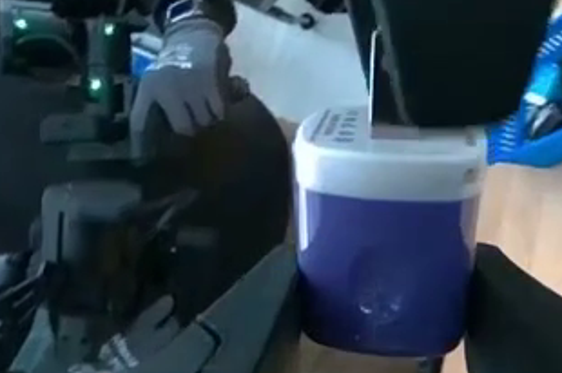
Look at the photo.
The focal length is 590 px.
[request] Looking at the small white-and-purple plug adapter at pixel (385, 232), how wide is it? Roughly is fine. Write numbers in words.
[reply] One inch.
